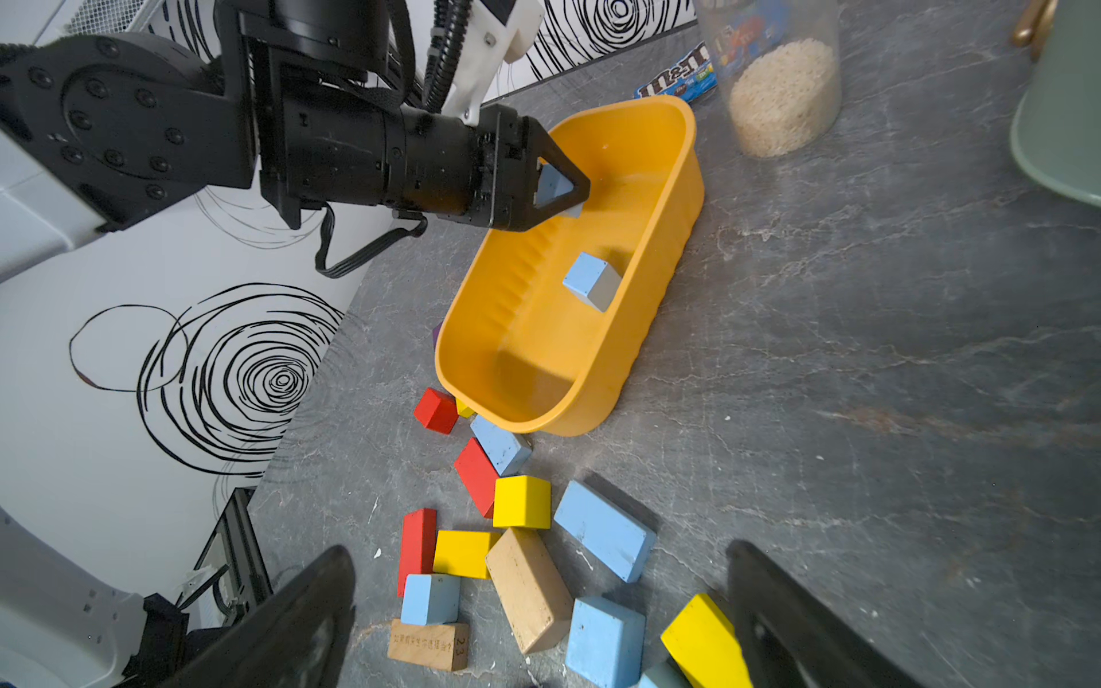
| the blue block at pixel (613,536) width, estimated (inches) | 1.2 |
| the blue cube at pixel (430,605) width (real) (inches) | 1.6 |
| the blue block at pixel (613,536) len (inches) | 2.4 |
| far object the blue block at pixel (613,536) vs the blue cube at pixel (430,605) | blue cube |
